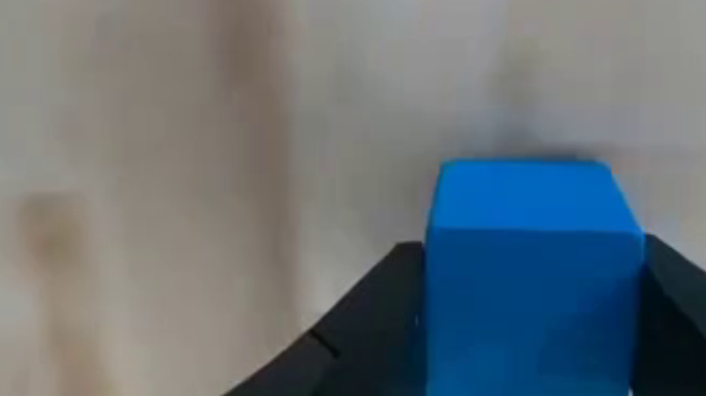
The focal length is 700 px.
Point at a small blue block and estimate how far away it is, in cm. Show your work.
Location: (532, 237)
Edge pixels: (427, 288), (636, 288)
Apparent size = 636 - 427 = 209 px
True size: about 2.8 cm
Distance from the camera = focal length * true size / apparent size = 700 * 2.8 / 209 = 9.4 cm
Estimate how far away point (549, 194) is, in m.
0.103
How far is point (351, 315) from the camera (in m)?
0.079
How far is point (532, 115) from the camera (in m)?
0.118
